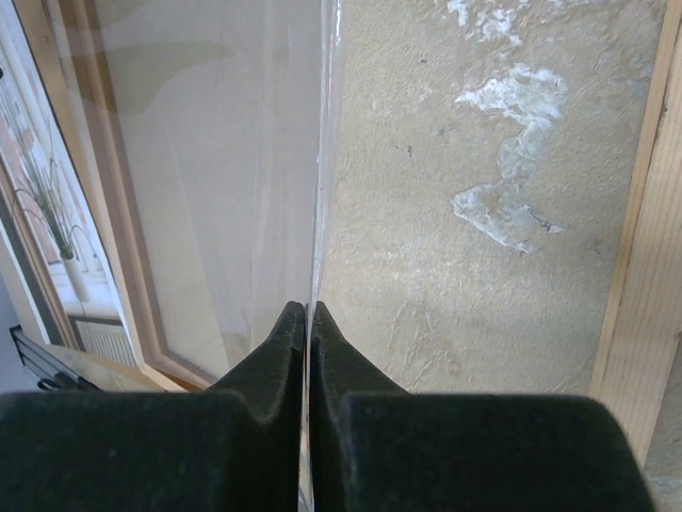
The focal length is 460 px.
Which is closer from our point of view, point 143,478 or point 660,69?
point 143,478

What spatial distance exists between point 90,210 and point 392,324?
0.957ft

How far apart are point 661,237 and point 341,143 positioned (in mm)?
119

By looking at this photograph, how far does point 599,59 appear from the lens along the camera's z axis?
134 millimetres

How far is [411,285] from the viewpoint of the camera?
0.653 feet

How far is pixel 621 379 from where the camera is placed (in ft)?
0.451

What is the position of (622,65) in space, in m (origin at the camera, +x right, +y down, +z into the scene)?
(0.077, -0.052, 0.131)

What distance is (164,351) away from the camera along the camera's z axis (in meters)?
0.376

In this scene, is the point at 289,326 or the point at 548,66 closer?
the point at 289,326

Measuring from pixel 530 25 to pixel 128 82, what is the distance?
0.785 ft

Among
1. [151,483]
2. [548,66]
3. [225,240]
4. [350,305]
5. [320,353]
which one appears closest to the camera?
[151,483]

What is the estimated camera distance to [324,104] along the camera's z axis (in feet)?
0.629

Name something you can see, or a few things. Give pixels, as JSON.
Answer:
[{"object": "glass pane", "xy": [213, 160]}]

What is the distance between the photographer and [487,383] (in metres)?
0.191

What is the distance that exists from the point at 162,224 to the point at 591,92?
262 millimetres

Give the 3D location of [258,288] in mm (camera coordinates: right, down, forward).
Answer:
(-48, 19, 264)

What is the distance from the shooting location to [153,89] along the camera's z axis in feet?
0.883

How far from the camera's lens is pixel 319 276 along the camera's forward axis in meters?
0.230
